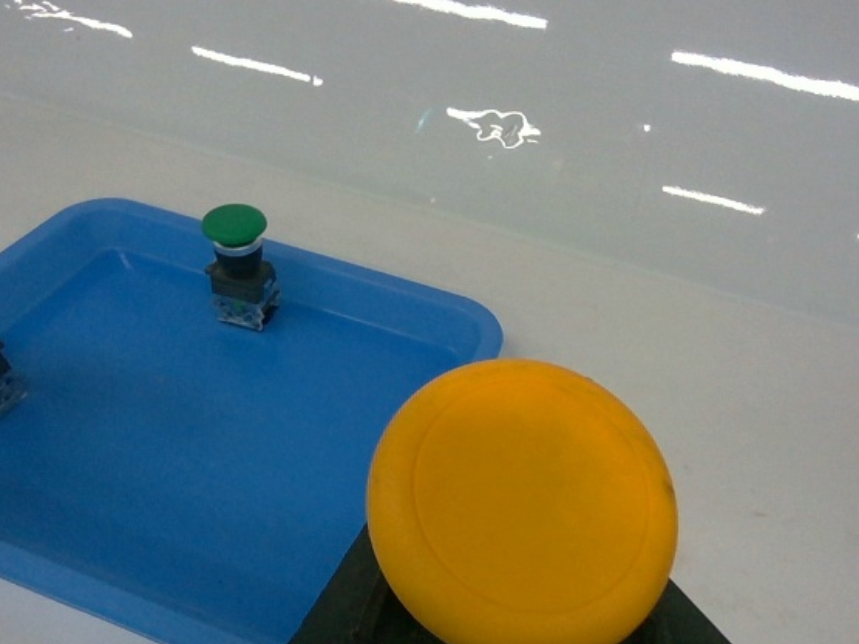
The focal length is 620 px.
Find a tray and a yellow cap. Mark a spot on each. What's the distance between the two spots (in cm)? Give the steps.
Tray: pixel (169, 487), depth ~ 32.9 cm
Yellow cap: pixel (522, 502), depth ~ 7.1 cm
Difference across the image ~ 15.6 cm
Depth difference = 32.9 - 7.1 = 25.8 cm
Distance = sqrt(difference across the image**2 + depth difference**2) = sqrt(15.6**2 + 25.8**2) = 30.1 cm
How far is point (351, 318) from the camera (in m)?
0.428
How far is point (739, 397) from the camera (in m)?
0.425
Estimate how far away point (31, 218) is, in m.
0.481
